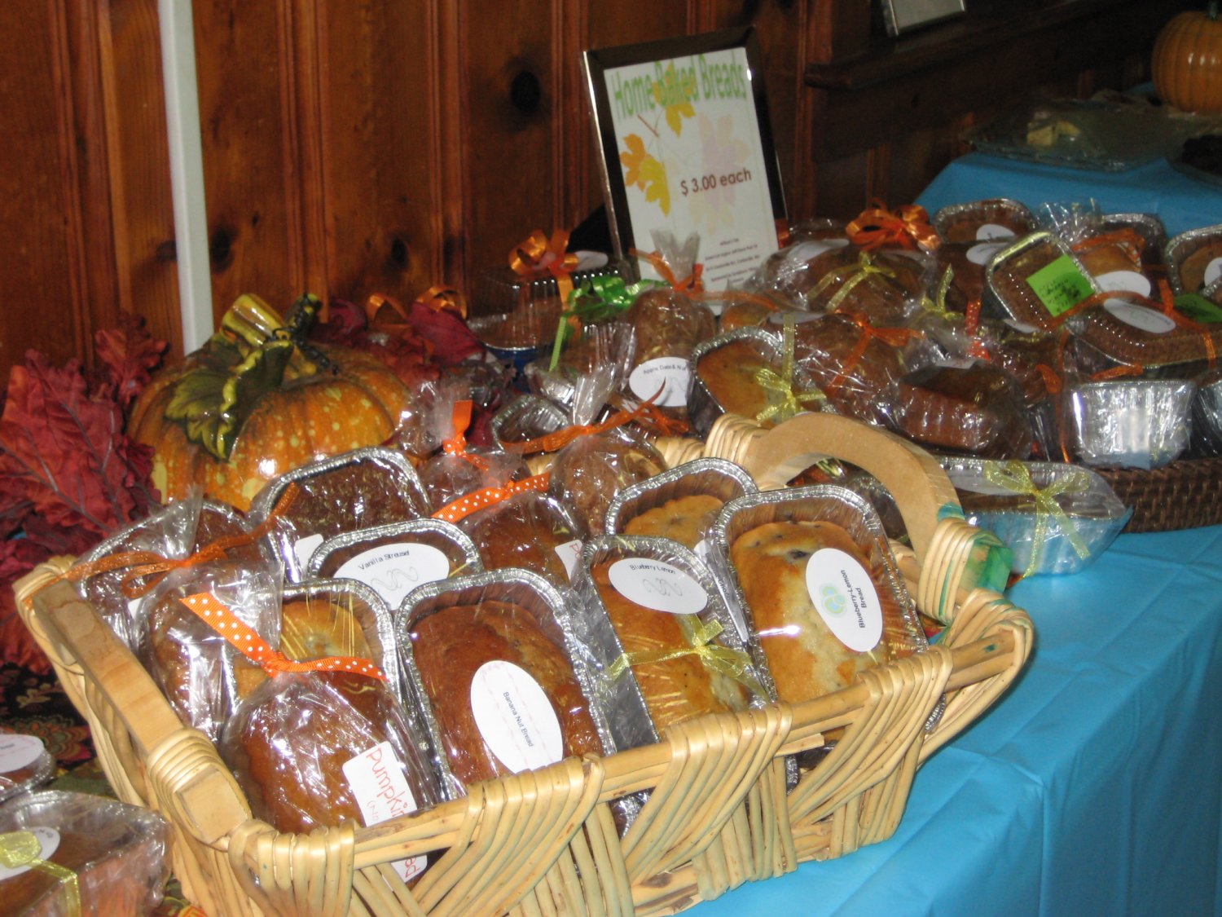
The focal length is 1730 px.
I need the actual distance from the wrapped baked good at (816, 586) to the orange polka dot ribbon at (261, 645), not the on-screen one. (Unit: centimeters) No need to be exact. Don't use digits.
Thirty centimetres.
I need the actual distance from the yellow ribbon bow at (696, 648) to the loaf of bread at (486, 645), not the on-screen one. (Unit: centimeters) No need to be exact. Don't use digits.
Eleven centimetres.
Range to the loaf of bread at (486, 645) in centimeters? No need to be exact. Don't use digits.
Eighty-seven centimetres.
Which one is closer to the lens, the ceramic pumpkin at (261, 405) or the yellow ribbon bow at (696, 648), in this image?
The yellow ribbon bow.
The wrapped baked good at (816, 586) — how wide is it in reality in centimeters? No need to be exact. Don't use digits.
Nine centimetres.
